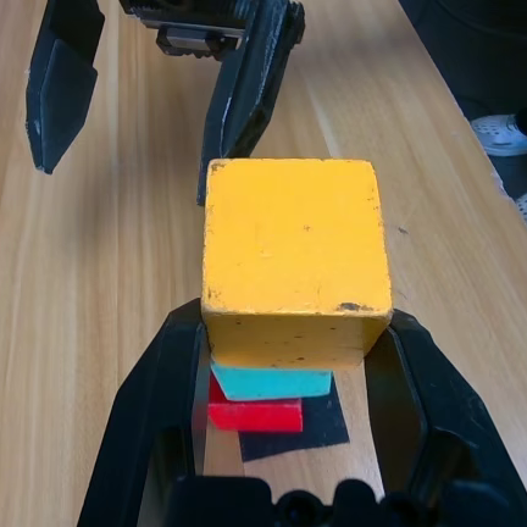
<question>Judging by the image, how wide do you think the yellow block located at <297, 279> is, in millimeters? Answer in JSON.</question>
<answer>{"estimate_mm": 37}</answer>
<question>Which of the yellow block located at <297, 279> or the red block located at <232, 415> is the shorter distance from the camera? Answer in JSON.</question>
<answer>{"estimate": "yellow block"}</answer>
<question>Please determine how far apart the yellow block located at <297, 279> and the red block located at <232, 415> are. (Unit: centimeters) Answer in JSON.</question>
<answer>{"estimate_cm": 12}</answer>
